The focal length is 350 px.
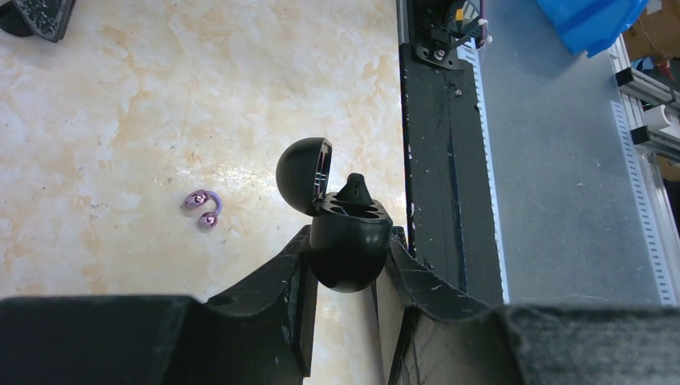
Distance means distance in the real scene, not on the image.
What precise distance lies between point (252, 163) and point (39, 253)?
153 mm

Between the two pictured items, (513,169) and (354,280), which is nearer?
(354,280)

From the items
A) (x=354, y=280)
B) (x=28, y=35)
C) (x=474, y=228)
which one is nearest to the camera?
(x=354, y=280)

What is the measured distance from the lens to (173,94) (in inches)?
11.05

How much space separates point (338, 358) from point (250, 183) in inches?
6.43

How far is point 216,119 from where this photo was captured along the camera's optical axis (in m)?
0.292

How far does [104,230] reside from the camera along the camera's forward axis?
0.235 metres

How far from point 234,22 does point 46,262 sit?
246 millimetres

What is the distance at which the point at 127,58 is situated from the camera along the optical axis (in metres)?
0.271

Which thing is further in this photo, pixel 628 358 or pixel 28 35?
pixel 28 35

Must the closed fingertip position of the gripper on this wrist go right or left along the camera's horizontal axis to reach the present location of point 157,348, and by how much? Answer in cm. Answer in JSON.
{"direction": "left", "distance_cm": 1.7}

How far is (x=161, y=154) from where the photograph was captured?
0.868 feet

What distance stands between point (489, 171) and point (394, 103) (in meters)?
0.148

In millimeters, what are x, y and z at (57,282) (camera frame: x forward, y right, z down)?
(216, -182, 57)

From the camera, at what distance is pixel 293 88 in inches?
13.16

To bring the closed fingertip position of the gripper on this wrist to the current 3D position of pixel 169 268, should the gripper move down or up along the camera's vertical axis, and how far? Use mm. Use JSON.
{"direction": "down", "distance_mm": 35}

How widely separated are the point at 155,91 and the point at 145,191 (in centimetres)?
8.3

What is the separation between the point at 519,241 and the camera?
41.8 centimetres

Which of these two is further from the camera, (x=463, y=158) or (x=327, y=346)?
(x=463, y=158)

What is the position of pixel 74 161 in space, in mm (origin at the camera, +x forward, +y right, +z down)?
(238, -188, -21)

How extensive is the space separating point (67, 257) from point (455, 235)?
336 mm

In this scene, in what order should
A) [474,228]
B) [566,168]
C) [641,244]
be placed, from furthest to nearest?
[641,244]
[566,168]
[474,228]

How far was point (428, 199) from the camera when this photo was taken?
1.228 ft

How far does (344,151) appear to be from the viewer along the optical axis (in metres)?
0.342

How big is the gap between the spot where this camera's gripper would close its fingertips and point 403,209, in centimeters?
21.7

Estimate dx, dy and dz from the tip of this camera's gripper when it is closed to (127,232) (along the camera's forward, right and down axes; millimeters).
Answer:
(92, -153, 9)

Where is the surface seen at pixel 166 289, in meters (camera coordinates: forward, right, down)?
(0.243, -0.126, 0.069)
